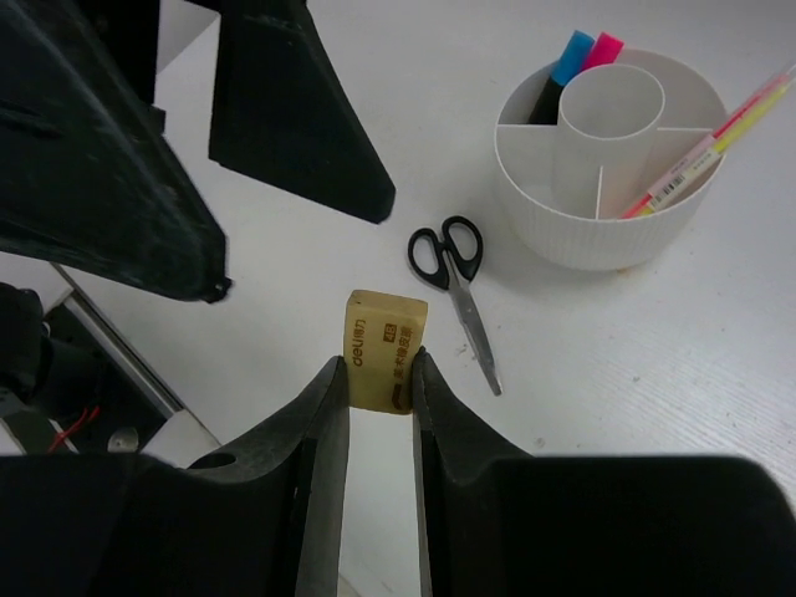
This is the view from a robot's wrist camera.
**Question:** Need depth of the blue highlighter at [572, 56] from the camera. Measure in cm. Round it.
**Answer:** Around 34 cm

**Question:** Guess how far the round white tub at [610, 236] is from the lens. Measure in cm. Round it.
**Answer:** Around 31 cm

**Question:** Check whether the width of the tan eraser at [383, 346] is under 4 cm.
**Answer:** Yes

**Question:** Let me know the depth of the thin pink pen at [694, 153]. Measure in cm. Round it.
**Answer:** Around 31 cm

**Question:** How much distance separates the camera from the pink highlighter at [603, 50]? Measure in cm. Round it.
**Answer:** Around 34 cm

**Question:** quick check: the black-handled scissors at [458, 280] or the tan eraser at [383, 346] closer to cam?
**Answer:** The tan eraser

